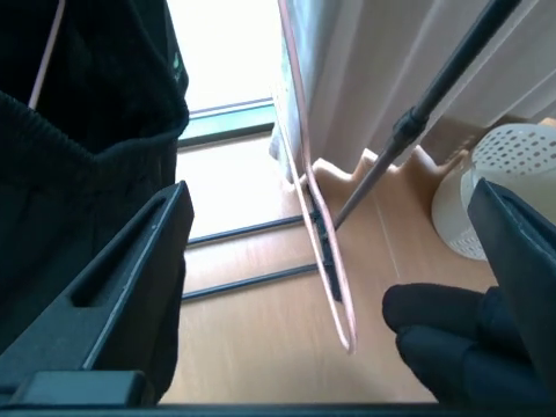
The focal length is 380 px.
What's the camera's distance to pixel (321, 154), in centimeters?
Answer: Around 119.4 centimeters.
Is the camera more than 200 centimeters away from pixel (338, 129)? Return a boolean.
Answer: false
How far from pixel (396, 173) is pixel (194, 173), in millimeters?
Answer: Roughly 675 millimeters in a straight line.
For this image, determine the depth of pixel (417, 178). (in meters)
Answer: 1.249 meters or so.
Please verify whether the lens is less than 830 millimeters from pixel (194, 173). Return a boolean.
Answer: false
